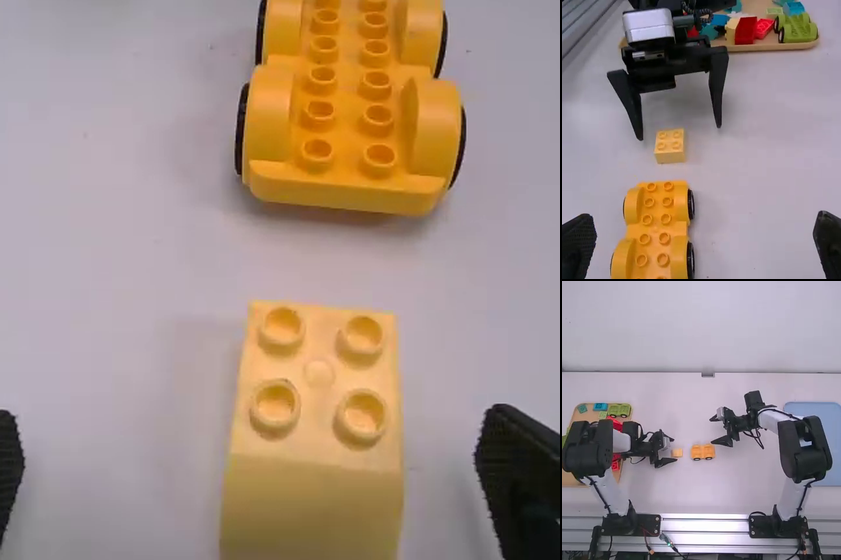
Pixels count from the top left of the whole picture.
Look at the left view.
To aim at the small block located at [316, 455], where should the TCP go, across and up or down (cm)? I'd say 1.2 centimeters right and 0.1 centimeters down.
